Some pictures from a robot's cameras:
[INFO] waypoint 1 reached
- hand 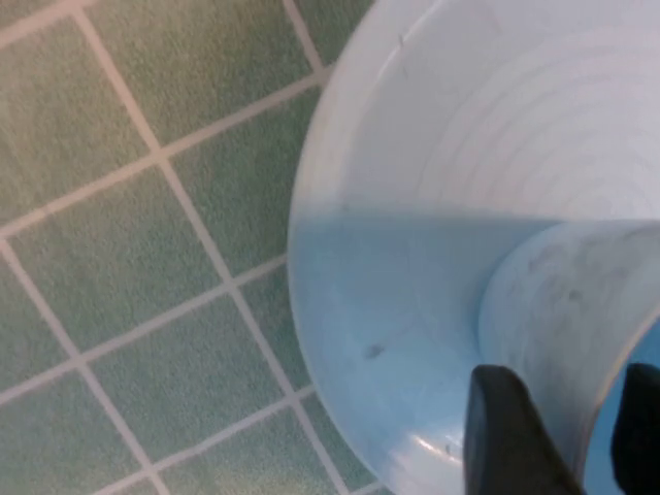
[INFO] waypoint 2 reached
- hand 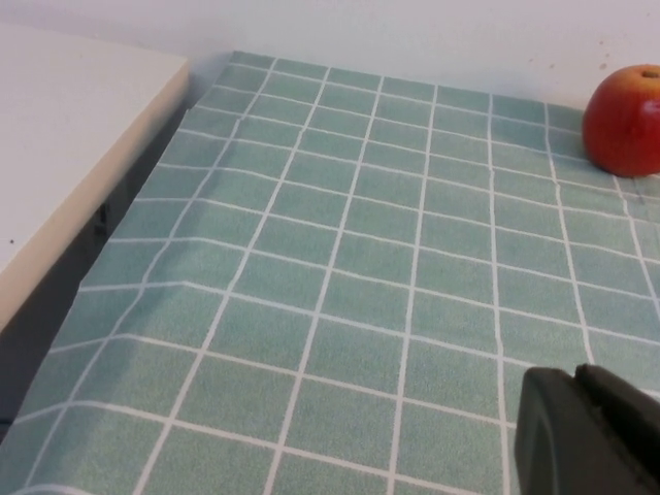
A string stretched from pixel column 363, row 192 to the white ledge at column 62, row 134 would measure 0.215 m.
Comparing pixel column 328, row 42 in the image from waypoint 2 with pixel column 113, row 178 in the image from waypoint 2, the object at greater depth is pixel column 328, row 42 in the image from waypoint 2.
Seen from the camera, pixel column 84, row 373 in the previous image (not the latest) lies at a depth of 0.212 m.
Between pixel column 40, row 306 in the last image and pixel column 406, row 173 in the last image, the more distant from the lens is pixel column 406, row 173 in the last image.
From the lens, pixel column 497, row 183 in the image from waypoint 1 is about 0.193 m away.
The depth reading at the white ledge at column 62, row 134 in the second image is 0.444 m.
